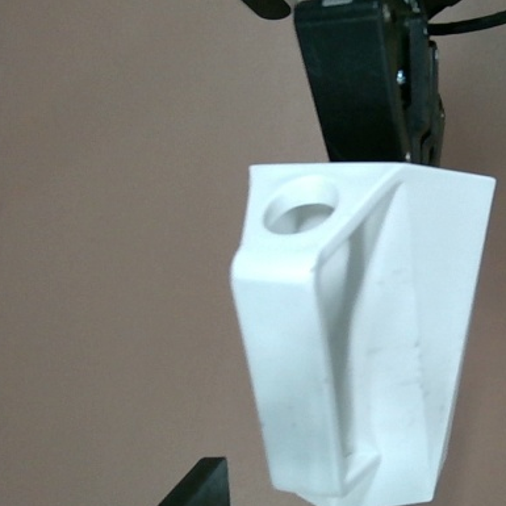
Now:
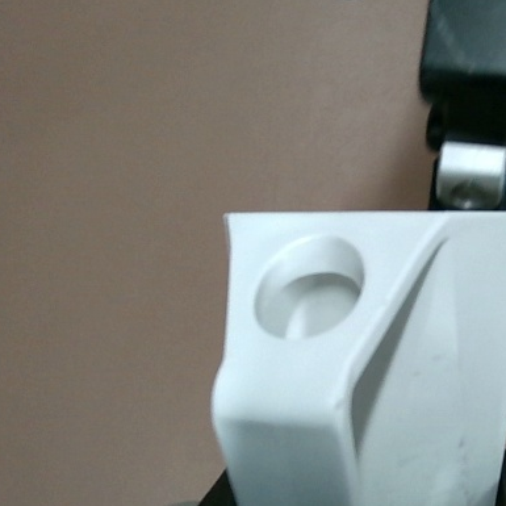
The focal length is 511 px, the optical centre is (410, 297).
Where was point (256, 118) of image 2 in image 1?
[236, 139]
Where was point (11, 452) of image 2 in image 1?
[61, 469]
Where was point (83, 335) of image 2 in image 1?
[109, 358]
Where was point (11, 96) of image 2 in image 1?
[19, 152]
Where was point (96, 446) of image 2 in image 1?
[133, 456]
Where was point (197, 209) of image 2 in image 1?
[194, 230]
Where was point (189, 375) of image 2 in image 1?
[207, 383]
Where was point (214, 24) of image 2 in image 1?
[187, 58]
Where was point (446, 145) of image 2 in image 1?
moved
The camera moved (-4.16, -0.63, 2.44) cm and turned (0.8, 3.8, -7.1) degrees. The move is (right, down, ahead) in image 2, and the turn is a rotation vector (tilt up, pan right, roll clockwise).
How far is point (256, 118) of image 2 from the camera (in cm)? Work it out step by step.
Match in image 1: (236, 139)
Lens distortion: small
Corrected for the turn = (236, 139) rotated by (-0.8, -3.8, 7.1) degrees = (219, 120)
Parallax in x = 219 - 256 = -37 px
Pixels from centre = 219 - 410 = -191 px
Depth = (focal length * move right - pixels from centre * move ahead) / parallax = (511 * (-4.16) - (-191) * 2.44) / (-37) = (-2125.76 - (-466.04)) / (-37) = -1659.72 / (-37) = 44.9 cm
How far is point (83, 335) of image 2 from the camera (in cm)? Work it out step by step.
Match in image 1: (109, 358)
Lens distortion: small
Corrected for the turn = (109, 358) rotated by (-0.8, -3.8, 7.1) degrees = (55, 326)
Parallax in x = 55 - 83 = -28 px
Pixels from centre = 55 - 410 = -355 px
Depth = (focal length * move right - pixels from centre * move ahead) / parallax = (511 * (-4.16) - (-355) * 2.44) / (-28) = (-2125.76 - (-866.2)) / (-28) = -1259.56 / (-28) = 45.0 cm
